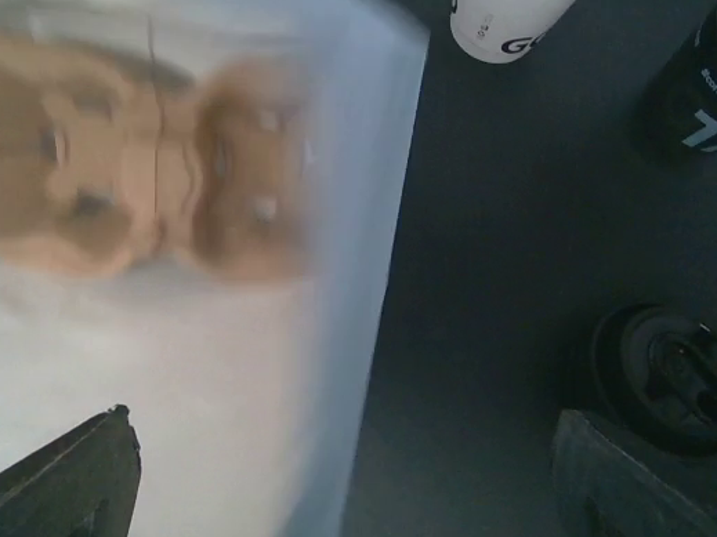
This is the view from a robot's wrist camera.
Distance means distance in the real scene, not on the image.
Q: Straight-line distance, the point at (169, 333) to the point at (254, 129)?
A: about 12.7 cm
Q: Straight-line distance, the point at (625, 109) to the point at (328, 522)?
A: about 32.4 cm
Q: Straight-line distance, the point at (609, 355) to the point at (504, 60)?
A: about 20.2 cm
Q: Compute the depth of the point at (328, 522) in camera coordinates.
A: about 29.3 cm
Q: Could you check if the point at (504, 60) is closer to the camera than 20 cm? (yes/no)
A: no
